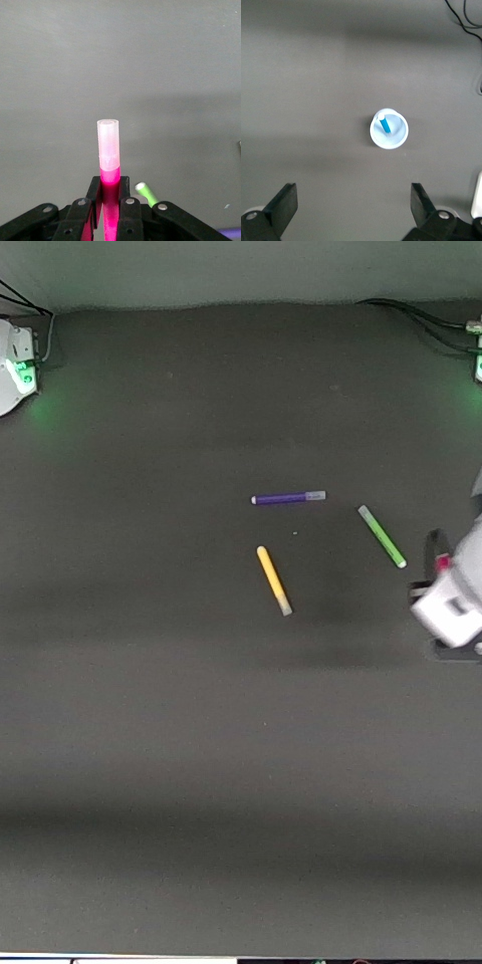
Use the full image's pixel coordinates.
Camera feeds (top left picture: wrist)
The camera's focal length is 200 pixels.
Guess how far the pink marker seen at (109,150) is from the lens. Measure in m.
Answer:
0.138 m
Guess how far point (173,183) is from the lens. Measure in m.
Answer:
0.385 m
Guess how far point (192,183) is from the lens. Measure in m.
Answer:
0.384 m
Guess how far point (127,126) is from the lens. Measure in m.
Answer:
0.355 m
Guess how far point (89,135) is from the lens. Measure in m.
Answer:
0.363 m
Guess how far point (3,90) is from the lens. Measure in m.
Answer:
0.344 m
